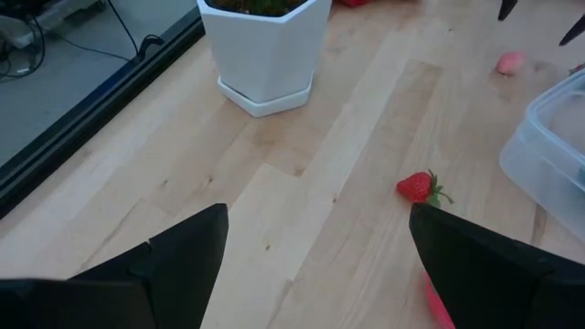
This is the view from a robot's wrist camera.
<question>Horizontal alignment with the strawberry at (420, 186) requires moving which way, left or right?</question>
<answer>The answer is right.</answer>
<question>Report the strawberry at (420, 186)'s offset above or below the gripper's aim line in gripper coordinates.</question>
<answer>You'd move 6.5cm down.</answer>
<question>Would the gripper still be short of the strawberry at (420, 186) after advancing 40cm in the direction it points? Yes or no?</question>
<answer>no</answer>
